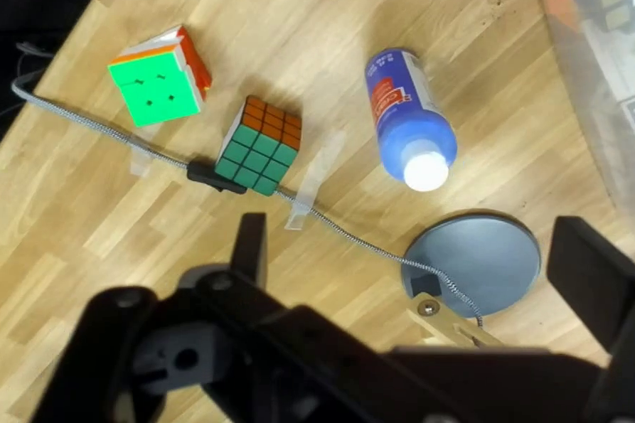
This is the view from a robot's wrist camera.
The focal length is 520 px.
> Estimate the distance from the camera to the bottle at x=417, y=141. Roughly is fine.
Along the camera's viewing axis, the bottle at x=417, y=141 is 13 inches out.
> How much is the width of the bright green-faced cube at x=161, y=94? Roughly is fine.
The bright green-faced cube at x=161, y=94 has a width of 2 inches.
